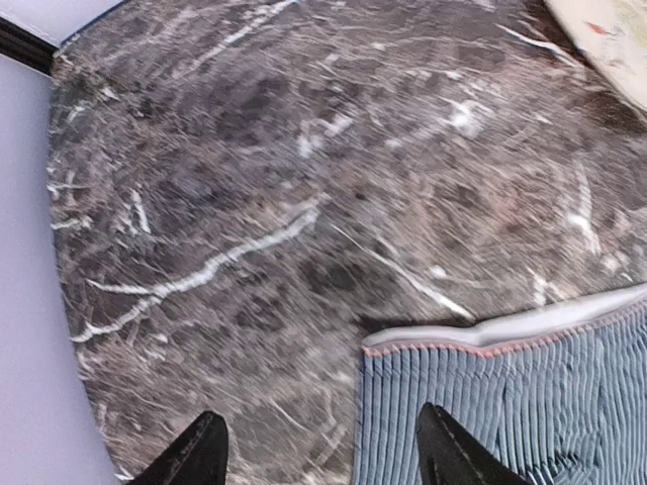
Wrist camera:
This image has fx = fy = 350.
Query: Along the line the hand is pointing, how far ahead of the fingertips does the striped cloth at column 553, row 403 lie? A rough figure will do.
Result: 7 centimeters
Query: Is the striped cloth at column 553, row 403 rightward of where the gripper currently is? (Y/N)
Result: Y
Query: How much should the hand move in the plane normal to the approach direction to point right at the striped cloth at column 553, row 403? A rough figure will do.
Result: right: 18 centimeters / down: 11 centimeters
